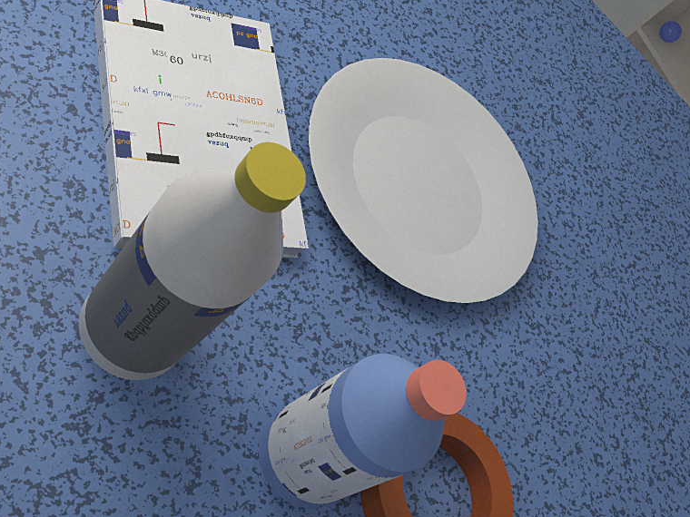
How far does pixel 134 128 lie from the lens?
0.595 meters

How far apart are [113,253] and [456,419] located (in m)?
0.267

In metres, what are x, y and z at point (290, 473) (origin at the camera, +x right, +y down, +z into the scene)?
(-0.034, 0.132, 0.533)

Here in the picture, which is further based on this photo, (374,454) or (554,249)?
(554,249)

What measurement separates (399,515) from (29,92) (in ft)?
1.234

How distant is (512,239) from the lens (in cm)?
75.0

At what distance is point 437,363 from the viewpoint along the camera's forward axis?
0.462 m

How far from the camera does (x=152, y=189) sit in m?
0.582

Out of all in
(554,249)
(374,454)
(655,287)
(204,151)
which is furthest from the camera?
(655,287)

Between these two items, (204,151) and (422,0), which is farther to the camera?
(422,0)

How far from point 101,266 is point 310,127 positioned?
8.06 inches

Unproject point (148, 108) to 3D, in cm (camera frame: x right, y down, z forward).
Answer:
(-13.8, -10.6, 60.8)

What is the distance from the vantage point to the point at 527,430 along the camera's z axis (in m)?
0.688

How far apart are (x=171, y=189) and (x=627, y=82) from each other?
699 mm

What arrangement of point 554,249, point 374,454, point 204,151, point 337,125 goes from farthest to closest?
point 554,249 → point 337,125 → point 204,151 → point 374,454

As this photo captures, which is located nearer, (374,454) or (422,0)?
(374,454)

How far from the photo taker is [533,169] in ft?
2.714

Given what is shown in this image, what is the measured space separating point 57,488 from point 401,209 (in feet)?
1.147

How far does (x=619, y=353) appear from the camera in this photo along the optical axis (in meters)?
0.781

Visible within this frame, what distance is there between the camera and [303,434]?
51.2cm

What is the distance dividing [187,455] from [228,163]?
0.210m

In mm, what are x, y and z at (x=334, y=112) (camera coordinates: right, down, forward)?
(-9, -119, 704)

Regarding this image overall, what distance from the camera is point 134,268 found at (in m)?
0.451
